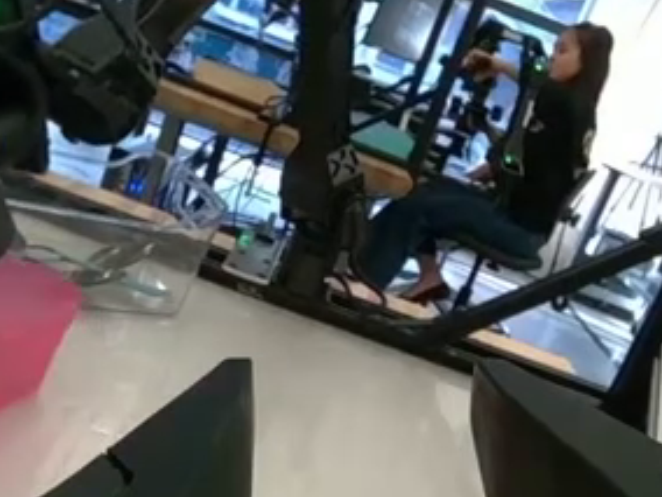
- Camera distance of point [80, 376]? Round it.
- 20 in
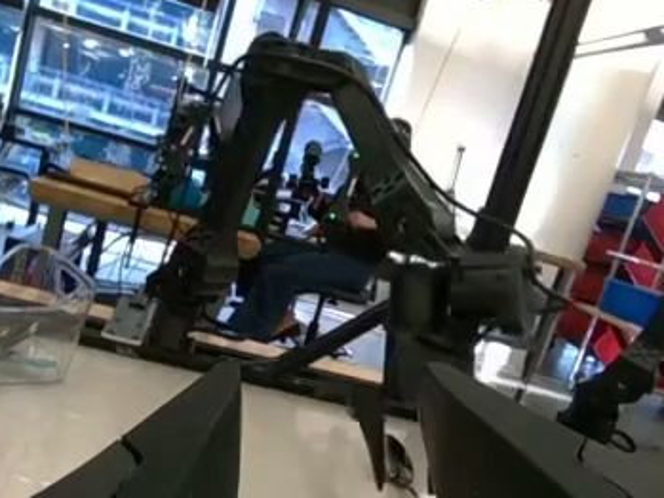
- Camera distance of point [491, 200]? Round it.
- 31 in
